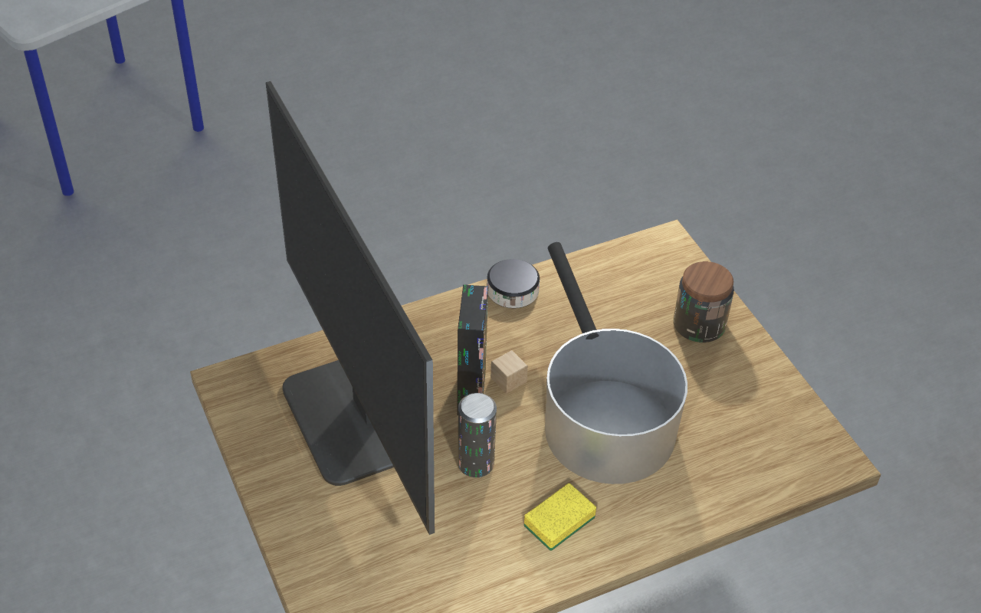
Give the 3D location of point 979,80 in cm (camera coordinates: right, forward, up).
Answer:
(134.2, 376.0, 62.0)

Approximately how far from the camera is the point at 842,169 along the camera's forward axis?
349.0 cm

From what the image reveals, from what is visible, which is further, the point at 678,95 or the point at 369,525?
the point at 678,95

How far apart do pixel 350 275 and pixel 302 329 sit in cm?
132.0

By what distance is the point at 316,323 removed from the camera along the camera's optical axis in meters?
3.083

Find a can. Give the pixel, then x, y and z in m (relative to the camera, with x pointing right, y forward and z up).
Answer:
(477,434), at (-0.018, 1.889, -0.177)

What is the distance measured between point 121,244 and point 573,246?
1.073 meters

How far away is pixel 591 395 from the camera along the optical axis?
2071 mm

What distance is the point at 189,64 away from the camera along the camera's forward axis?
3.384m

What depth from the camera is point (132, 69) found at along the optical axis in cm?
370.9

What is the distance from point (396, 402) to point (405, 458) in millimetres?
93

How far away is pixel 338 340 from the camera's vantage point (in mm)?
1972

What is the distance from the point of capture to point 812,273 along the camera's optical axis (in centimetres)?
323.0

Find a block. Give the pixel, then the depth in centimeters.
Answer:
(509,372), 205.3 centimeters

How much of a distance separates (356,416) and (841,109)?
210.7 centimetres

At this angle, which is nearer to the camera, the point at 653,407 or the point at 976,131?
the point at 653,407

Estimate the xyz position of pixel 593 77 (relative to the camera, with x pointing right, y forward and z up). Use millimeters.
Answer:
(281, 3730, 623)

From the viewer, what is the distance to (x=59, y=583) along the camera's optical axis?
260.7cm

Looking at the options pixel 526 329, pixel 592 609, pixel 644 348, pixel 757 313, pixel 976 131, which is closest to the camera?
pixel 644 348
